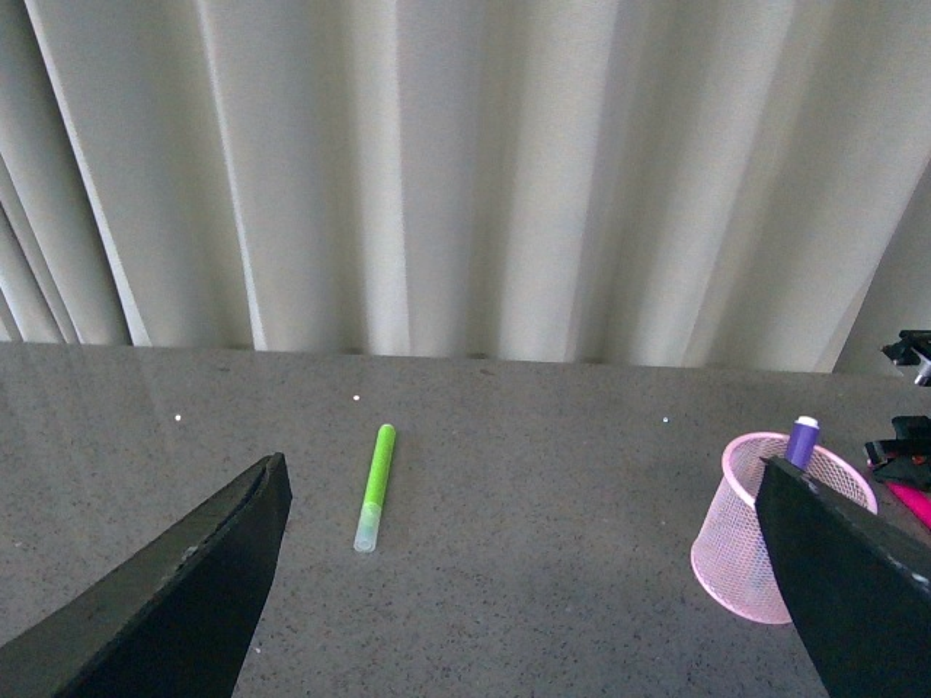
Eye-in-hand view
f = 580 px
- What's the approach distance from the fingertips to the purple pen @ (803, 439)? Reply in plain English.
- Around 230 mm to go.
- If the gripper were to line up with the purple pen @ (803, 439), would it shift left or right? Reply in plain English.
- My answer: right.
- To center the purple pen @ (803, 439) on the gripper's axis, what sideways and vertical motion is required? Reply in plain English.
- The gripper should go 219 mm to the right and 173 mm down.
